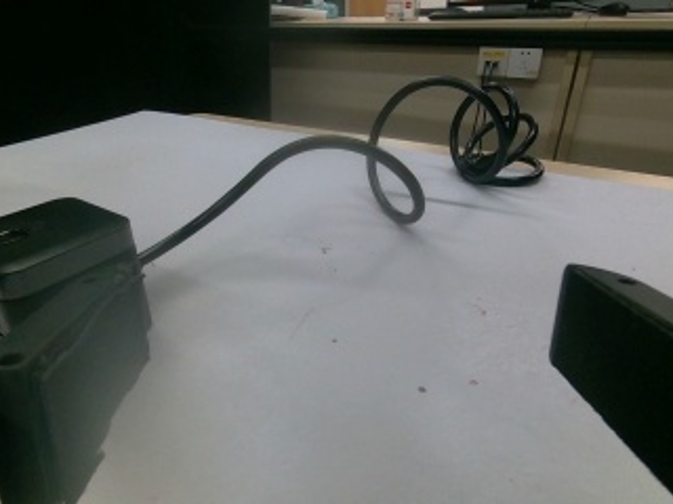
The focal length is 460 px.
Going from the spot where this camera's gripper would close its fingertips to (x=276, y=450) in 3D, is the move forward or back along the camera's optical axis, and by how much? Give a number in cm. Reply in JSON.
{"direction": "forward", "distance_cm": 4.9}

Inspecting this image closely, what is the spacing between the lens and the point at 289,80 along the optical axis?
174.5 cm

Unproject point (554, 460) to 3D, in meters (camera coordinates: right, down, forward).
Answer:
(0.073, 0.071, 0.159)

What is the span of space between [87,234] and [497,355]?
18.3 centimetres

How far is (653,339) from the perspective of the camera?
7.2 cm

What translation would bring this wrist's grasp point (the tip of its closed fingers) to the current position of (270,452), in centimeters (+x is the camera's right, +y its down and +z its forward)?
(-2.5, 6.5, 4.8)

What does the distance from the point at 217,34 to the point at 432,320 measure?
134.6cm

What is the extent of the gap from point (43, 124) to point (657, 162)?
5.136 ft

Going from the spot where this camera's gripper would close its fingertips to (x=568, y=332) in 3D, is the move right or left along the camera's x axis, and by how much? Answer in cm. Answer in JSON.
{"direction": "right", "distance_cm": 4.4}

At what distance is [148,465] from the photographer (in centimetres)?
15.5

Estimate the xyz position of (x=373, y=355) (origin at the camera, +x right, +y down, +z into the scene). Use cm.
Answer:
(1.6, 4.6, 20.5)

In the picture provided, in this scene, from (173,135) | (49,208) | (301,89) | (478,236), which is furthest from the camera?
(301,89)

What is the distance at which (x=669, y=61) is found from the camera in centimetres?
122.4

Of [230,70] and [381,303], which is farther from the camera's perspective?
[230,70]

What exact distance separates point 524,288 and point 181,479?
0.632ft

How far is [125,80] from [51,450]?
1.206 metres

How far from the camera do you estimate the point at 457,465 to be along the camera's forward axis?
15.8 cm

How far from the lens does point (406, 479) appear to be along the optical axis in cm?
15.3

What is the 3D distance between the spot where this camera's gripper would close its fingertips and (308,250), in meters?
0.180

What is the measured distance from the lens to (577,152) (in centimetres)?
141.8

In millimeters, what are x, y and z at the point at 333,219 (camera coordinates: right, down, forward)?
(-3, -24, 331)

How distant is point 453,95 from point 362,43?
358 millimetres

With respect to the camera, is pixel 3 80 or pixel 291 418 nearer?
pixel 291 418

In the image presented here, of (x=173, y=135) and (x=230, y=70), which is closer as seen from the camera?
(x=173, y=135)

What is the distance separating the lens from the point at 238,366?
0.650 ft

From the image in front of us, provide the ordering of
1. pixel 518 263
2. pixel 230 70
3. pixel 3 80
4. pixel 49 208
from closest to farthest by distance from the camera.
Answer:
pixel 49 208
pixel 518 263
pixel 3 80
pixel 230 70

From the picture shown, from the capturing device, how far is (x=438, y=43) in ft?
4.767
